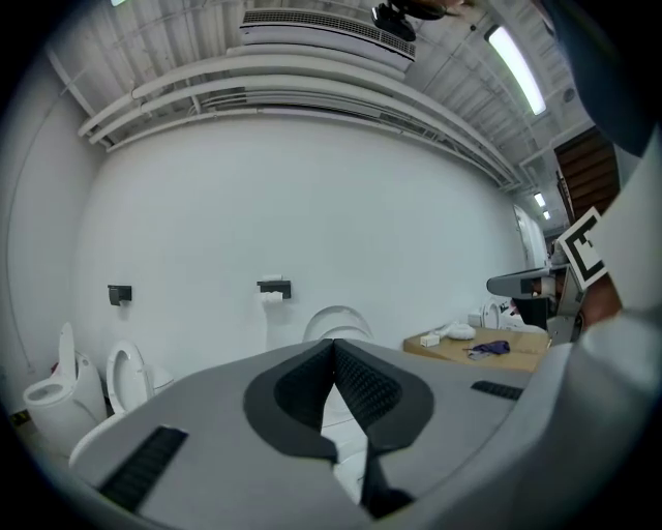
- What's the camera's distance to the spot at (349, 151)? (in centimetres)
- 108.4 centimetres
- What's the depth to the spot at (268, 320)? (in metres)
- 0.798 metres
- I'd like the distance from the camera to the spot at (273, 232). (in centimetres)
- 86.9 centimetres
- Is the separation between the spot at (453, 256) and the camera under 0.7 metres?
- no
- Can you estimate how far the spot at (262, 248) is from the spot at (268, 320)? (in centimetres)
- 40.1 centimetres
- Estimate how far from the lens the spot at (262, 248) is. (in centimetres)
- 84.1 centimetres
